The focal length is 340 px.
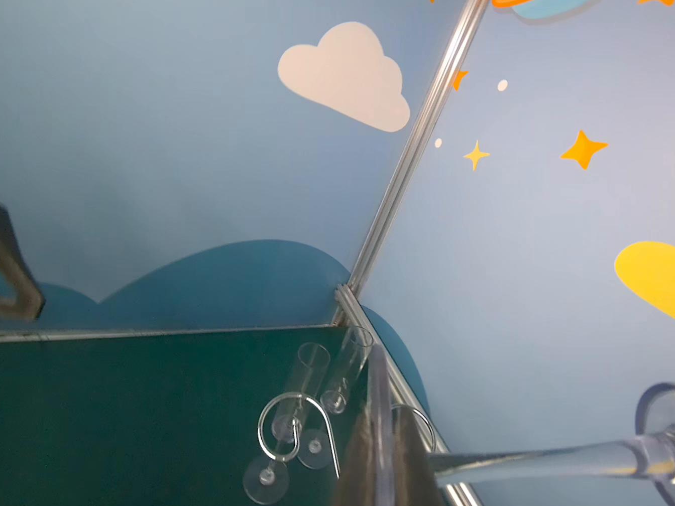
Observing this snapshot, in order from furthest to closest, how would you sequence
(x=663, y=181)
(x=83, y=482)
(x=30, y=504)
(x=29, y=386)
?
(x=29, y=386), (x=83, y=482), (x=30, y=504), (x=663, y=181)

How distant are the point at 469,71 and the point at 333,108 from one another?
12.01 inches

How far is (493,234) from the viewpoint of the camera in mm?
603

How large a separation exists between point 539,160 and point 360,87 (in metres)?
0.38

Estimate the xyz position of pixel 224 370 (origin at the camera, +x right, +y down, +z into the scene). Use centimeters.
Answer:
(-21.9, 21.6, 71.9)

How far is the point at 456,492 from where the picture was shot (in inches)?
22.96

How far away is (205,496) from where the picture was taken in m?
0.53

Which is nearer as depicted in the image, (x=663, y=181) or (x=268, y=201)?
(x=663, y=181)

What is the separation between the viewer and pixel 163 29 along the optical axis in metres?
0.54

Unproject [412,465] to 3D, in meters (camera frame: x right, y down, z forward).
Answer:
(0.017, 0.042, 0.073)

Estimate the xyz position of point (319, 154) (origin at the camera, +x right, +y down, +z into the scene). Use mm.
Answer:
(-35, -202, 739)

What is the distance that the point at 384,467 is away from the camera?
2.92 inches

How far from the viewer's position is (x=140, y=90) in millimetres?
572

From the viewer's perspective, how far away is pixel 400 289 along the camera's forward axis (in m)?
0.82

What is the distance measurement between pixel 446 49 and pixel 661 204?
0.52 meters

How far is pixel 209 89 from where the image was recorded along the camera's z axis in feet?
1.98

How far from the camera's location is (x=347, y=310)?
0.91 metres

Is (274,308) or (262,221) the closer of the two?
(262,221)

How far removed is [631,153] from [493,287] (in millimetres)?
282

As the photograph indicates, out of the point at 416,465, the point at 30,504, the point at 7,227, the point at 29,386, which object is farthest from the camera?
the point at 29,386

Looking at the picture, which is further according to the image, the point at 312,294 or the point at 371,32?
the point at 312,294

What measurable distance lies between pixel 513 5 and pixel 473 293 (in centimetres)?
52.8

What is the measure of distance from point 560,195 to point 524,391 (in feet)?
0.99
